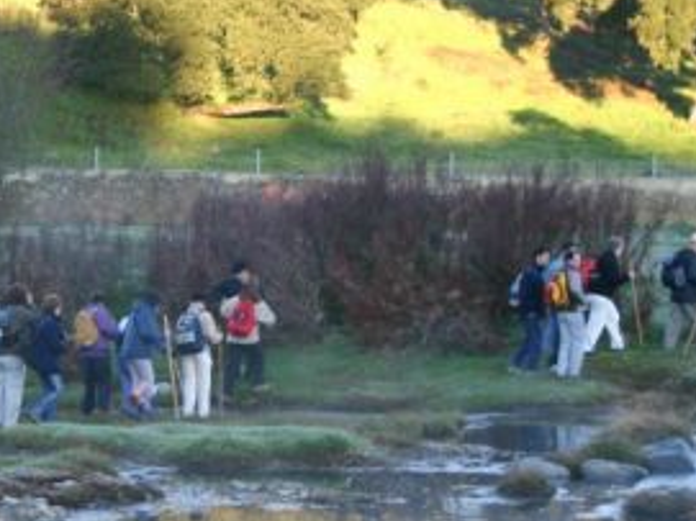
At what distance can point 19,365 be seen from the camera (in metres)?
25.2

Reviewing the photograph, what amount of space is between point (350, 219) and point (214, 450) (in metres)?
11.3

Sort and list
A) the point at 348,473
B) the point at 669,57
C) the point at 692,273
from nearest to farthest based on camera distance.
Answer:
the point at 348,473 < the point at 692,273 < the point at 669,57

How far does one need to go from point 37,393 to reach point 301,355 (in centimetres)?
497

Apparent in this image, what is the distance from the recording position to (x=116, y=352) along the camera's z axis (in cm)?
2767

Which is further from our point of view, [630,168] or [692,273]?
[630,168]

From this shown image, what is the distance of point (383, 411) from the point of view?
28.2 m

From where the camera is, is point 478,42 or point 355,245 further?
point 478,42

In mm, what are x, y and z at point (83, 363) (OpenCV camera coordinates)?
(-3390, 1316, 27328)

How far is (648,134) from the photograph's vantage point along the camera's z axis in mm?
70859

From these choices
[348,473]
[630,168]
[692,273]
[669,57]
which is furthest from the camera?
[669,57]

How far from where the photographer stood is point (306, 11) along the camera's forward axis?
67940 mm

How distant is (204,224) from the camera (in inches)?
1329

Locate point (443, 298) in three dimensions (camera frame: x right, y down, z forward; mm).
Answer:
(1445, 589, 32813)

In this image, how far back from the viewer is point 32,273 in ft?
106

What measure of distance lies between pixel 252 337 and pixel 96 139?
114ft

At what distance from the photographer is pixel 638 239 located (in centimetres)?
3790

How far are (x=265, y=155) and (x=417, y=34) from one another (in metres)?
18.2

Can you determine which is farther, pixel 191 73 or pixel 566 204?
pixel 191 73

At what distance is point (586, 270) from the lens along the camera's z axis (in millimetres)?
32493

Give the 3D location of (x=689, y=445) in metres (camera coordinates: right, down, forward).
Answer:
(3.76, 2.04, 23.87)

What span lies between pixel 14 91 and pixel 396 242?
1149 centimetres

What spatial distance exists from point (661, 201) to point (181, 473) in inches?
1011
